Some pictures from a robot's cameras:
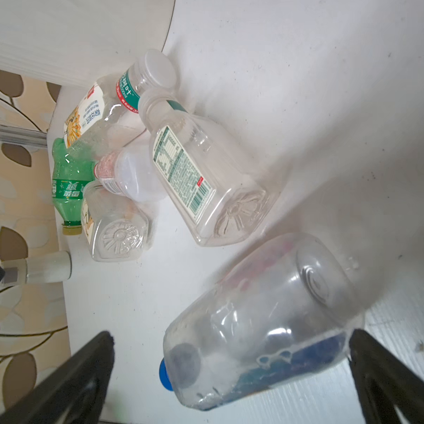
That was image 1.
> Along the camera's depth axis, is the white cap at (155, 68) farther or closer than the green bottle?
Closer.
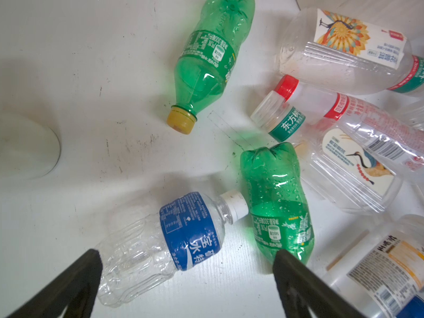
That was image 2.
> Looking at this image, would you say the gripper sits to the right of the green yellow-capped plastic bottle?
Nope.
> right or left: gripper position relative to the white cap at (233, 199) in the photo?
Left.
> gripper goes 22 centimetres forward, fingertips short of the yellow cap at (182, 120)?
Nope.
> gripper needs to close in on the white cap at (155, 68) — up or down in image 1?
Up.
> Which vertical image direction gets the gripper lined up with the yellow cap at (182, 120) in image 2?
Up.
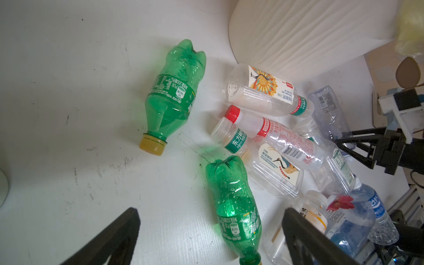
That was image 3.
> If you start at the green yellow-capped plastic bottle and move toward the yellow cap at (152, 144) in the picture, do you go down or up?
Down.
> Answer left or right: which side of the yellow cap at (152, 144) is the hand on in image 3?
Right.
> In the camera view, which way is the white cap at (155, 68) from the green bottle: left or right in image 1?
Right.
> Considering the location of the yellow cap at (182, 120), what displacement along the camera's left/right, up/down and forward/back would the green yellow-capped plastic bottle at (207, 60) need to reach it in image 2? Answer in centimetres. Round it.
Left by 3 centimetres, down by 5 centimetres and forward by 1 centimetre.
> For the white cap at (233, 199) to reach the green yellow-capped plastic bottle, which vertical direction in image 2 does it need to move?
Up.
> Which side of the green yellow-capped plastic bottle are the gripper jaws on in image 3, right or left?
Right.
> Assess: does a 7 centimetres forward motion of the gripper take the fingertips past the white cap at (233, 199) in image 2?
Nope.
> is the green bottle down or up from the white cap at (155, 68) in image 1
Down.
